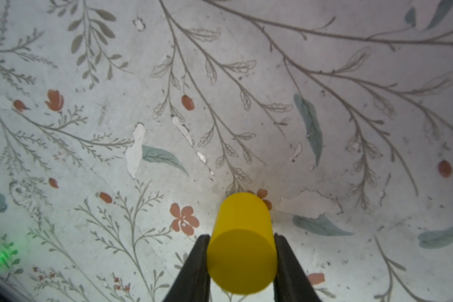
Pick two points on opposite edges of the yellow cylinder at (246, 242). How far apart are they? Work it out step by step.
Physical size ≈ 2.7 cm
Edges: (208, 245), (274, 241)
Apparent size = √((274 - 208)² + (245 - 241)²) = 66 px
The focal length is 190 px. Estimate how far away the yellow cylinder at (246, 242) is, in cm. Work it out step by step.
Depth = focal length × physical size / apparent size = 190 × 2.7 / 66 = 7.8 cm
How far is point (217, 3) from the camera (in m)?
0.092
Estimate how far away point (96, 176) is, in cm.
11.8
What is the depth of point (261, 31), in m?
0.091
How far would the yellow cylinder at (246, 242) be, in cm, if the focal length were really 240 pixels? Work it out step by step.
Depth = focal length × physical size / apparent size = 240 × 2.7 / 66 = 9.8 cm
